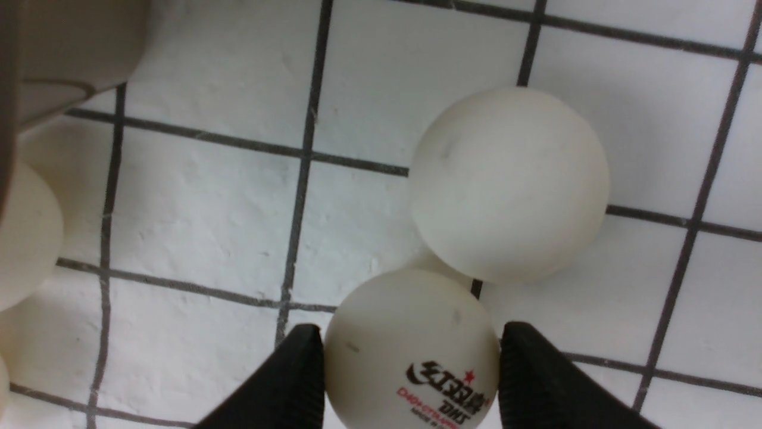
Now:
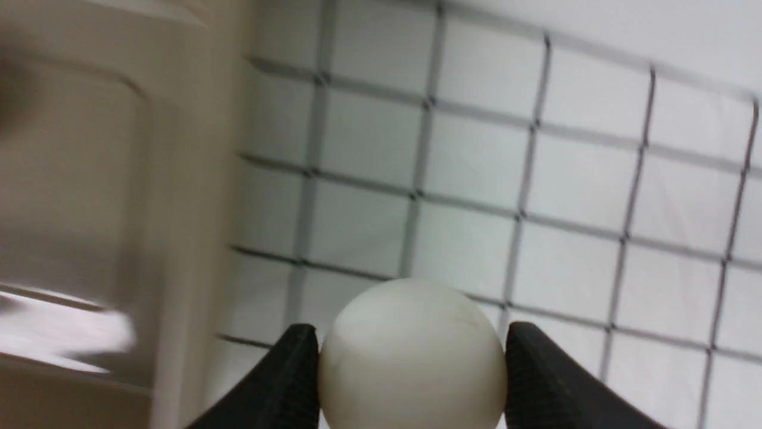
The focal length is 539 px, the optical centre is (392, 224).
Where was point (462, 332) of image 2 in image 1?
moved
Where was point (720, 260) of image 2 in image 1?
out of view
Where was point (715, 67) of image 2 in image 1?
out of view
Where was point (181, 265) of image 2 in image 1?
out of view
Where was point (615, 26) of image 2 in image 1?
out of view
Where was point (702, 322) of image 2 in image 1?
out of view
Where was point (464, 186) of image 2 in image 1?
out of view
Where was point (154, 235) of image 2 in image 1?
out of view
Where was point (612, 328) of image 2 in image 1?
out of view
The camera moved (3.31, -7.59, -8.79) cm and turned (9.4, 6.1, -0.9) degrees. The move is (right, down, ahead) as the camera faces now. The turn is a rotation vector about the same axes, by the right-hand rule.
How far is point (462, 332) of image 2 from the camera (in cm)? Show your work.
Match in image 1: it moved, so can't triangulate
Depth ≈ 10.0 cm
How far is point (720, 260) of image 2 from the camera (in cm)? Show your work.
Match in image 1: out of view, so can't triangulate
Depth ≈ 23.0 cm
